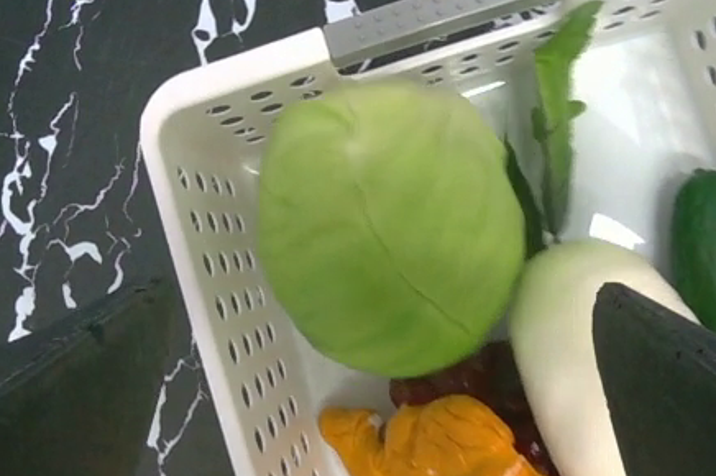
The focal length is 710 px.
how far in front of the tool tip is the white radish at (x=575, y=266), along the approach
About 4.7cm, forward only.
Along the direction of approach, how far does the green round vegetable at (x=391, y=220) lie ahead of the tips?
4.7cm from the fingertips.
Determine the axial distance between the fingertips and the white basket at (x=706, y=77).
Around 13.3cm forward.
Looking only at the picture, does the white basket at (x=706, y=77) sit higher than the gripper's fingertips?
Yes.
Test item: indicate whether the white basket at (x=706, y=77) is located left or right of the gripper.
Right, no doubt.
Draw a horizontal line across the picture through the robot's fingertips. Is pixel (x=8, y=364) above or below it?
In the picture, pixel (x=8, y=364) is below the robot's fingertips.
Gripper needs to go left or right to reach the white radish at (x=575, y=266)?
Hmm, right.
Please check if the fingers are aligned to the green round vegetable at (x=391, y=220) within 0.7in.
No
